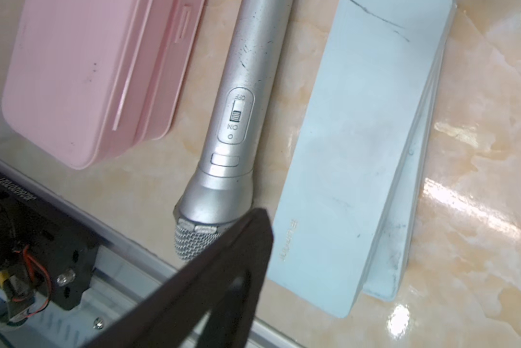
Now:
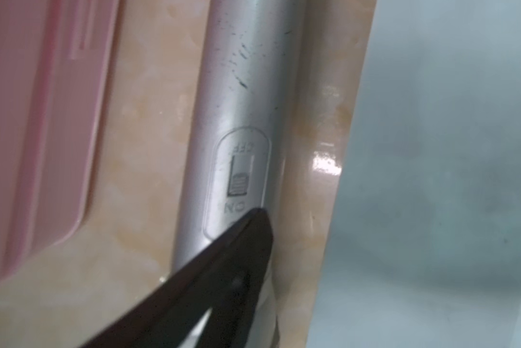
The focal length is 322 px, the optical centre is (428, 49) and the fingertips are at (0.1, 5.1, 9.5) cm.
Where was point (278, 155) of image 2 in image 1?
[260, 106]
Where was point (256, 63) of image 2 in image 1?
[251, 55]
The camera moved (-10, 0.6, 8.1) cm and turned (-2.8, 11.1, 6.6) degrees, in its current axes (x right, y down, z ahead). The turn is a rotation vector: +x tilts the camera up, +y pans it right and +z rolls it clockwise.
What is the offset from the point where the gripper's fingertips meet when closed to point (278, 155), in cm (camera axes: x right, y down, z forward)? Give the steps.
Match in image 1: (260, 106)
Lens distortion: small
Corrected for the turn = (260, 106) rotated by (2.8, -11.1, -6.6) degrees = (181, 121)
Disparity in x = 181 - 278 = -97 px
Pixels from centre = 181 - 428 = -247 px
Depth = (focal length * move right - pixels from centre * move ahead) / disparity = (322 * (-10) - (-247) * 8.1) / (-97) = (-3220 - (-2000.7)) / (-97) = -1219.3 / (-97) = 12.6 cm
Right of the camera ≈ -5.9 cm
Down from the camera ≈ 3.9 cm
Offset = (right, down, depth) - fingertips = (-5.9, 3.9, 12.6) - (0.1, 5.1, 9.5) = (-6.0, -1.2, 3.1) cm
Between the fingers? no
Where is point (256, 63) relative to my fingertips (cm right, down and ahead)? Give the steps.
Match in image 1: (251, 55)
Lens distortion: small
Corrected for the turn = (251, 55) rotated by (2.8, -11.1, -6.6) degrees = (161, 66)
Disparity in x = 161 - 256 = -95 px
Pixels from centre = 161 - 428 = -267 px
Depth = (focal length * move right - pixels from centre * move ahead) / disparity = (322 * (-10) - (-267) * 8.1) / (-95) = (-3220 - (-2162.7)) / (-95) = -1057.3 / (-95) = 11.1 cm
Right of the camera = (x - centre x) * depth / focal length = (256 - 428) * 11.1 / 322 = -5.9 cm
Down from the camera = (y - centre y) * depth / focal length = (63 - 49) * 11.1 / 322 = 0.5 cm
Offset = (right, down, depth) - fingertips = (-5.9, 0.5, 11.1) - (0.1, 5.1, 9.5) = (-6.0, -4.6, 1.6) cm
Between the fingers? no
